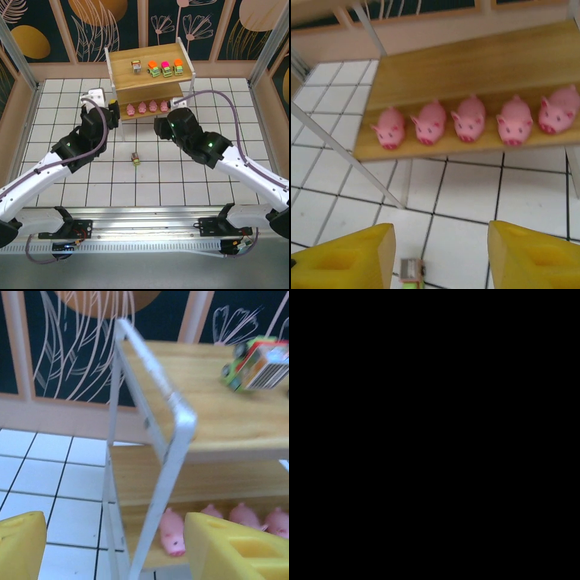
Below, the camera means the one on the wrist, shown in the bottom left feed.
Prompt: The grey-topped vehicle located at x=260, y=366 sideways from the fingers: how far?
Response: Right: 10.9cm

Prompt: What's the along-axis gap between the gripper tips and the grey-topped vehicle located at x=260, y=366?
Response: About 11.4cm

